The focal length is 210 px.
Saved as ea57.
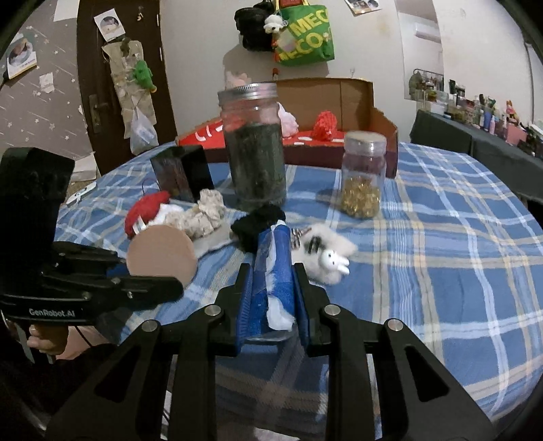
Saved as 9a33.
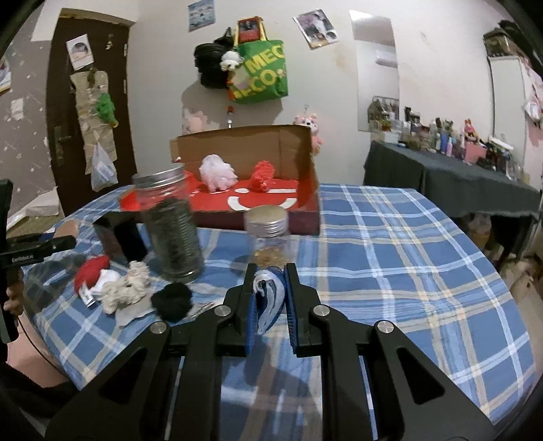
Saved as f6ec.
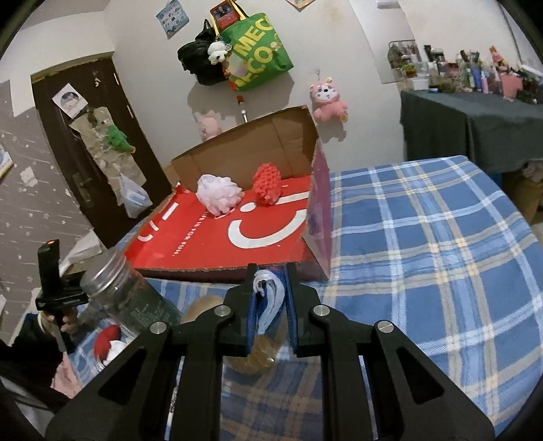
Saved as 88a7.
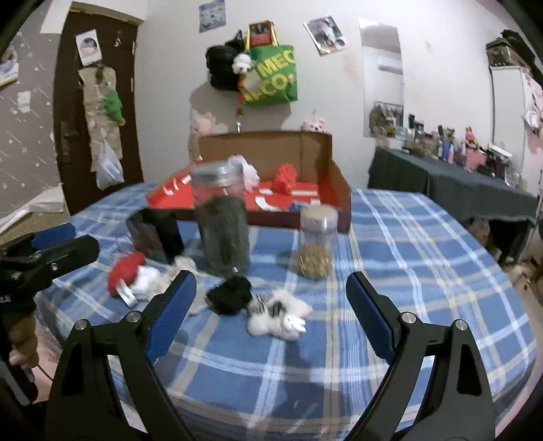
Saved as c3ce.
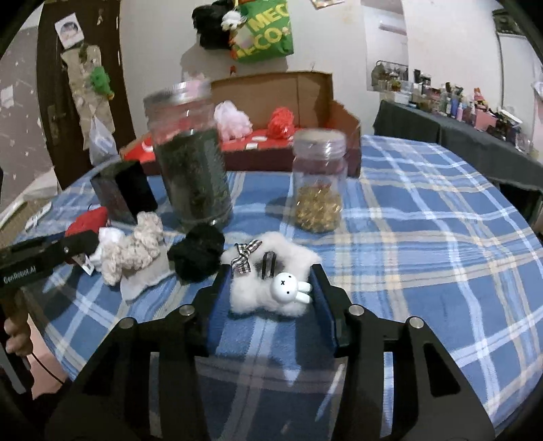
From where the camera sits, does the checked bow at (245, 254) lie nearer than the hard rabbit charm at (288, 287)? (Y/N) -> N
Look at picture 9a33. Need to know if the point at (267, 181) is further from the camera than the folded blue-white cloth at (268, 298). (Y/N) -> Y
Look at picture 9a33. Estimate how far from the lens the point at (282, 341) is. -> Estimated at 15.2 cm.
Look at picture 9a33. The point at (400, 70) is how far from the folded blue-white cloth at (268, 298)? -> Somewhere around 155.3 cm.
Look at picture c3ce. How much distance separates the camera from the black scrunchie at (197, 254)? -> Close to 13.0 cm.
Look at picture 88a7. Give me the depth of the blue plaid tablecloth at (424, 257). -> The blue plaid tablecloth at (424, 257) sits about 24.4 cm away.
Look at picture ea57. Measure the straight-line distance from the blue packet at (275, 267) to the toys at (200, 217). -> Looks like 10.5 cm.
